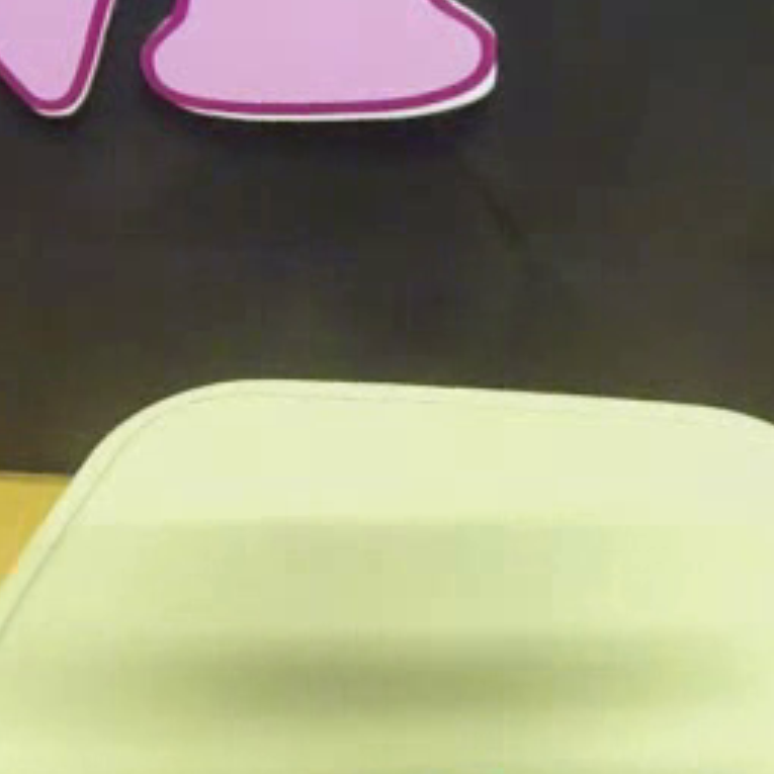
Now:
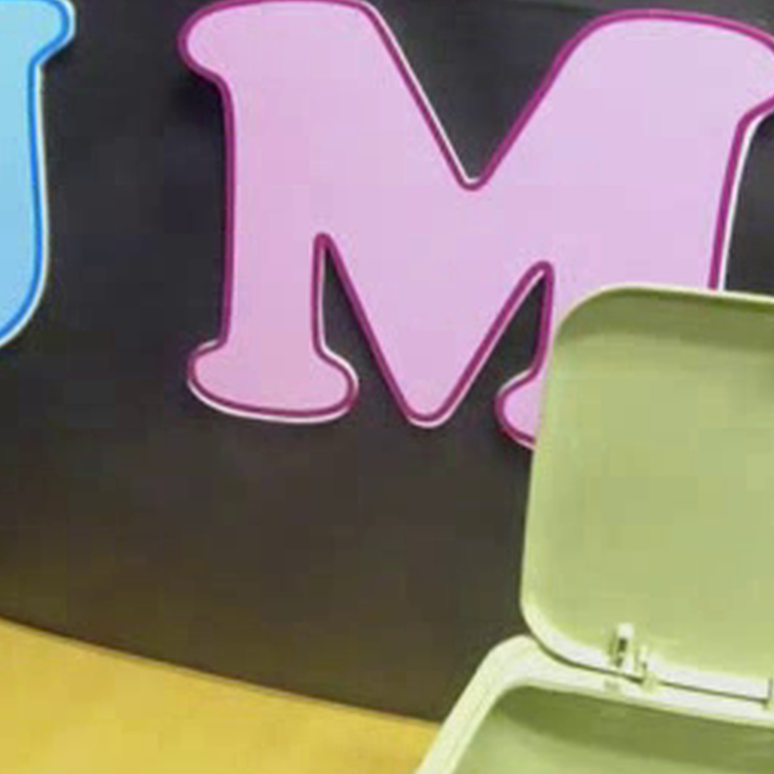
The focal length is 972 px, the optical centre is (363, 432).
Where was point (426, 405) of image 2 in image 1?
[52, 86]
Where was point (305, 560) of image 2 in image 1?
out of view
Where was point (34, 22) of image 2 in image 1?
out of view
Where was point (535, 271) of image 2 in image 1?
out of view
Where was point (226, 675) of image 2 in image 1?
out of view
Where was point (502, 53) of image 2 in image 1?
out of view
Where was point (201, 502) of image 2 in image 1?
out of view
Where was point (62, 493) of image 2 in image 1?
out of view
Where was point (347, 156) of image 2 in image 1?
out of view
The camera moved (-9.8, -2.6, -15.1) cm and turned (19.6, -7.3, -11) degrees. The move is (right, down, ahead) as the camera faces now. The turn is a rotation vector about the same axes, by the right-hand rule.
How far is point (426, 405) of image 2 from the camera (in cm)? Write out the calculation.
Same point in image 1: (52, 86)
Lens distortion: too large to triangulate
Depth ≈ 58.9 cm
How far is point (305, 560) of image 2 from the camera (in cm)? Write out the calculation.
Same point in image 1: out of view, so can't triangulate
Depth ≈ 68.9 cm
